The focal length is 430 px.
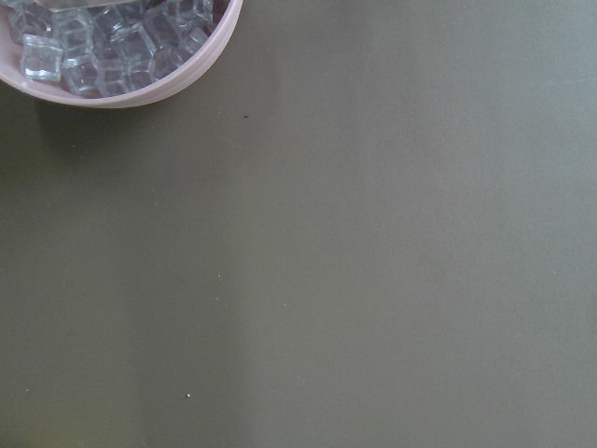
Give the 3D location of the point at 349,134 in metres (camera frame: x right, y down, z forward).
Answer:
(0.040, -0.072, 0.352)

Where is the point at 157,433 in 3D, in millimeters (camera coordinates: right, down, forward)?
(-119, 176, 358)

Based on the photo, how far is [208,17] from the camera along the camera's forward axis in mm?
294

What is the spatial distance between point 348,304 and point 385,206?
86 mm

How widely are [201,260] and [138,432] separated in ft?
0.501

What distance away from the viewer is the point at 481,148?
348 millimetres

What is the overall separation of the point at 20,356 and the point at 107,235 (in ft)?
0.417

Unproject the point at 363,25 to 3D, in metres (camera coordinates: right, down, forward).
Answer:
(0.052, -0.160, 0.351)

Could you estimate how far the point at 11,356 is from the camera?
363 millimetres

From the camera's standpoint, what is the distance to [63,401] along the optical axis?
0.361 m

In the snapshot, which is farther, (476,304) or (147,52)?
(476,304)

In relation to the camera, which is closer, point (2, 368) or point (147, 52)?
point (147, 52)

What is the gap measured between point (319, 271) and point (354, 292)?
3.3cm

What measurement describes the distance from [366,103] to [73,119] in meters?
0.244

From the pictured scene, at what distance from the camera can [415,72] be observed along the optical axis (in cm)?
35.0

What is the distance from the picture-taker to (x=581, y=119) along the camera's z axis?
34.5 cm

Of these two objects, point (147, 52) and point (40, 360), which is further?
point (40, 360)

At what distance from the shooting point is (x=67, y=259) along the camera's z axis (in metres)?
0.361

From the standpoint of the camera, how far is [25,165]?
0.362 m

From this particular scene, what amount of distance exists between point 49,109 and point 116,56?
0.101 metres

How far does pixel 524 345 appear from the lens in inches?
13.66
